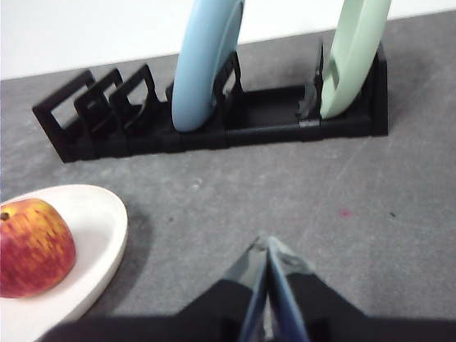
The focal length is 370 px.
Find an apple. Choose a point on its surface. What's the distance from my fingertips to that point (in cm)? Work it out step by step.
Where the fingertips would meet: at (268, 244), depth ≈ 13.4 cm
Apple: at (33, 247), depth ≈ 26.5 cm
Forward = object depth - fingertip depth = 26.5 - 13.4 = 13.1 cm
Right of the fingertips ≈ -16.8 cm
Down from the fingertips ≈ 2.7 cm
Straight-line distance = √(forward² + right² + down²) = √(13.1² + (-16.8)² + 2.7²) = 21.5 cm
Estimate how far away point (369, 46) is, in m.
0.328
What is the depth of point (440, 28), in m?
0.614
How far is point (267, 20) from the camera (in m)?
0.719
